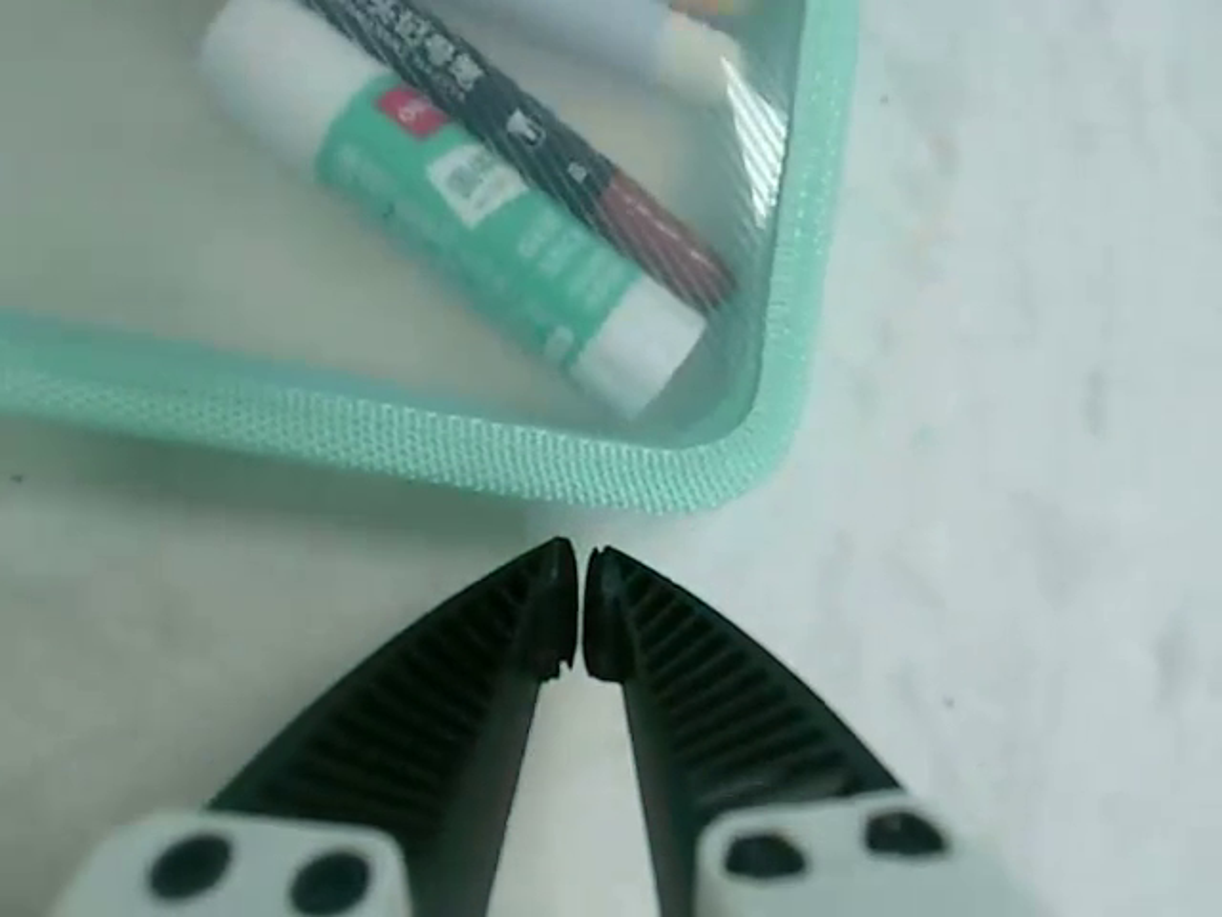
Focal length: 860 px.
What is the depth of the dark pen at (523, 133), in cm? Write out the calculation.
Real size ≈ 1.3 cm
Edge pixels: (504, 158), (545, 107)
Apparent size = √((545 - 504)² + (158 - 107)²) = 65 px
Depth = focal length × real size / apparent size = 860 × 1.3 / 65 = 17.2 cm
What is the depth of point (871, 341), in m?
0.18
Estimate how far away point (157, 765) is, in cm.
15.3
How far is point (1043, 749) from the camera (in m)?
0.18
